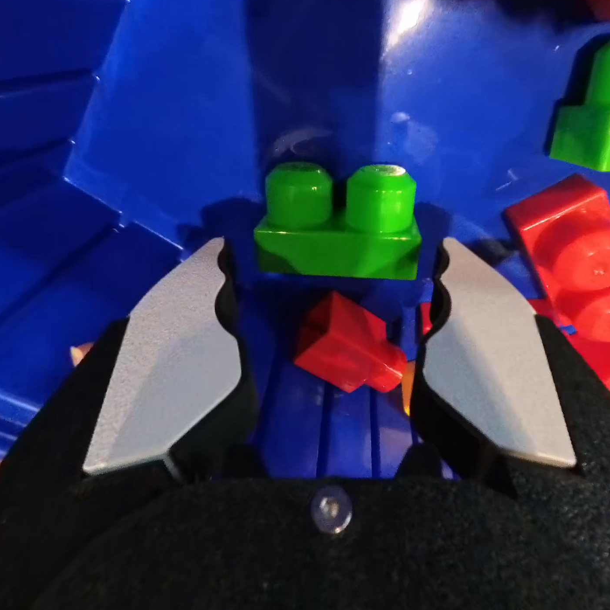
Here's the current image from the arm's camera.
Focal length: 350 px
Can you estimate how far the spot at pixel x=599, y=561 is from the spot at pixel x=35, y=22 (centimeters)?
roughly 16.5 centimeters
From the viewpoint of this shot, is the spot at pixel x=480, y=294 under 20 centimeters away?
yes
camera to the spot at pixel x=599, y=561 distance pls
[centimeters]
roughly 4.9 centimeters
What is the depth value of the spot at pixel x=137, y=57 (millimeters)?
roughly 127 millimeters
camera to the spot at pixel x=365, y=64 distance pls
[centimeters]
roughly 11.6 centimeters
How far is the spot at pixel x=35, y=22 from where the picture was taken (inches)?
roughly 3.7 inches
